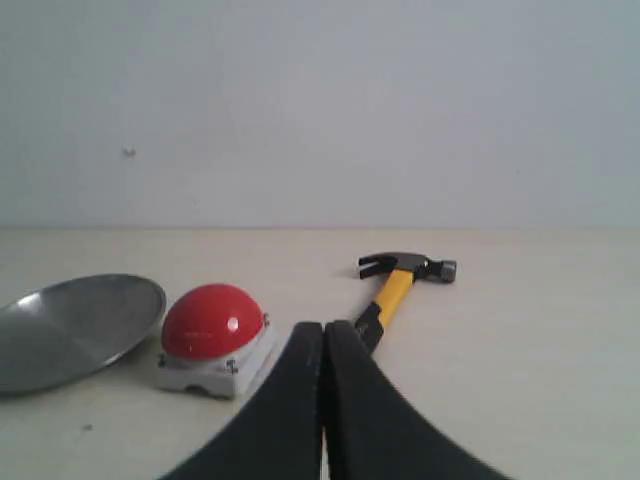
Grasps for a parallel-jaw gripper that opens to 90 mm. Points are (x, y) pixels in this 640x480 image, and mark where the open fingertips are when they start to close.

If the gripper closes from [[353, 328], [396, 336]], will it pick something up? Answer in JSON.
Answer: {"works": false, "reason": "off_balance"}

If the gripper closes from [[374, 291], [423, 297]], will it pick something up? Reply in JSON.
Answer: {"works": true}

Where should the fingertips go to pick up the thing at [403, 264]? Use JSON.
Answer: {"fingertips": [[370, 299], [421, 298]]}

